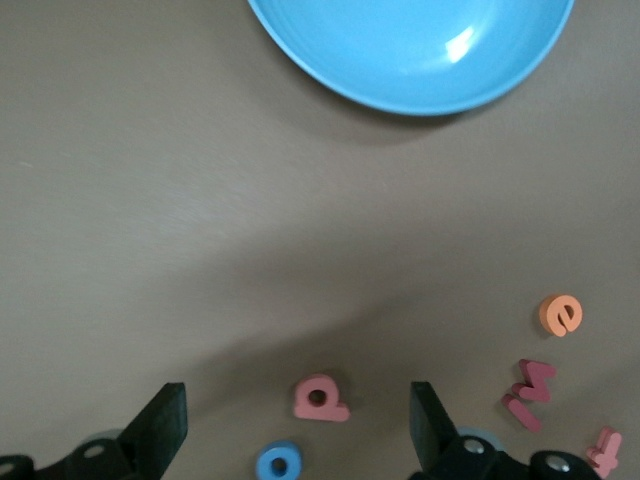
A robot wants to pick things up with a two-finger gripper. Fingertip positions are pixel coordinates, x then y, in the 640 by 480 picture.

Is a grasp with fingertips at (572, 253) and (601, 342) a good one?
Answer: No

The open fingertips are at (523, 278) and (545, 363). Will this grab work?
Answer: No

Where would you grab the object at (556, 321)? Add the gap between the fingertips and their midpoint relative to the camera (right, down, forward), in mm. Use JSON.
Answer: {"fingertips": [[547, 350], [565, 279]], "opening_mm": 49, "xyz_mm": [155, 47, 255]}

